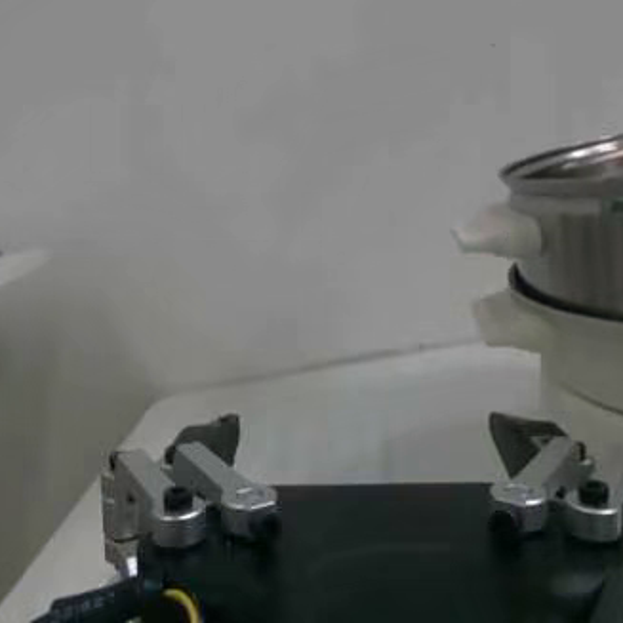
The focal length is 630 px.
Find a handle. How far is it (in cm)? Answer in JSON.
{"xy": [503, 235], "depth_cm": 36.3}
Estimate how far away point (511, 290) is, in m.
0.400
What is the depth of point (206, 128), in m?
0.702
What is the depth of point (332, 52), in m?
0.677
